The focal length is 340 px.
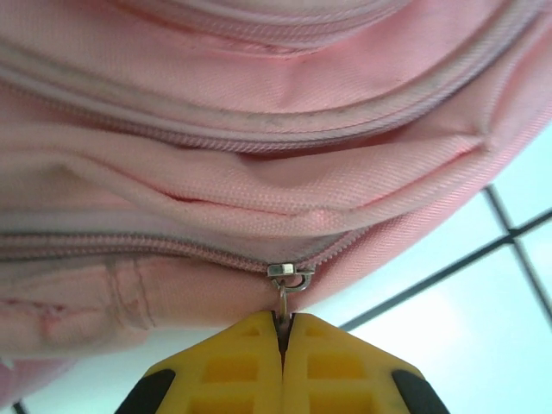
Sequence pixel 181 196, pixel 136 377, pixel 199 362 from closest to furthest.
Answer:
pixel 199 362 < pixel 181 196 < pixel 136 377

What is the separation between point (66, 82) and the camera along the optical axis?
0.089 metres

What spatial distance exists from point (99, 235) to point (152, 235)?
1.5 centimetres

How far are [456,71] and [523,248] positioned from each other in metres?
0.079

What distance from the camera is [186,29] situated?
0.095 m

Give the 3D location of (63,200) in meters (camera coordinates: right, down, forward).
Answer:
(-0.060, -0.002, 0.097)

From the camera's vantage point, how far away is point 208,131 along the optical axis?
0.099 meters

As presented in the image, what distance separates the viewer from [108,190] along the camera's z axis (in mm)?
95

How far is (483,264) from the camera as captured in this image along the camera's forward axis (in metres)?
0.135

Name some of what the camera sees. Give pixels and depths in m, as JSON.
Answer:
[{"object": "slider", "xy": [289, 274], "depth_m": 0.108}]

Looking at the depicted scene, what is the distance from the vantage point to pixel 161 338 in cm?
12.8

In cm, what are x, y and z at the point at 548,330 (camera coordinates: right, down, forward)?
(11.1, 4.9, 13.7)

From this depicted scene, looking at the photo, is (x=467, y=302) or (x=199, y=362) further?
(x=467, y=302)

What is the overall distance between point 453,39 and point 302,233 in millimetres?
78

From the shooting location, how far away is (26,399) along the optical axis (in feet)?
0.399

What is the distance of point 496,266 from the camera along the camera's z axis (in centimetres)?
13.6

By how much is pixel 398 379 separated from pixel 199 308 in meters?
0.064

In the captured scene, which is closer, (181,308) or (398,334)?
(181,308)
